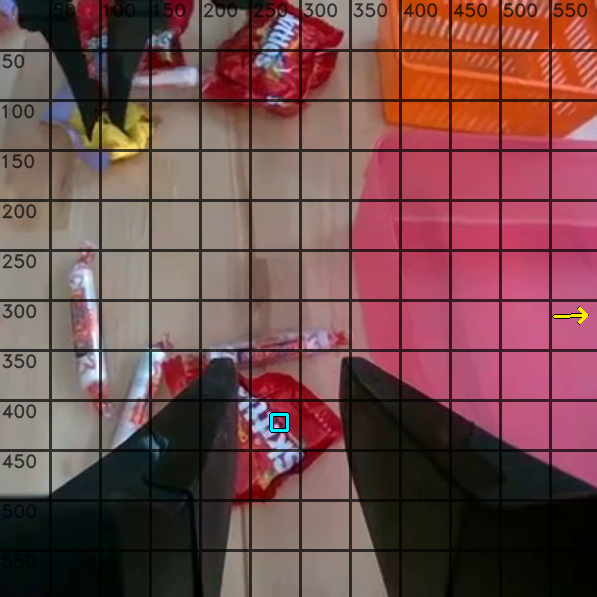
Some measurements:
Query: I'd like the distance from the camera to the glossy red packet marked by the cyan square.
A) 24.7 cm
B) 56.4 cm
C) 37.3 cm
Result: A) 24.7 cm
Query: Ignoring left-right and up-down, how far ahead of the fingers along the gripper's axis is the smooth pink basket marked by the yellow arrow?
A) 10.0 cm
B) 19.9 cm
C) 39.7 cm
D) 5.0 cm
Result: B) 19.9 cm
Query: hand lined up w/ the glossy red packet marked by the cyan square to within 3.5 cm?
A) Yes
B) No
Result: B) No
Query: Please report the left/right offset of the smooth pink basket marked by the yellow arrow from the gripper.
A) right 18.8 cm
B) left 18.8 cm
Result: A) right 18.8 cm
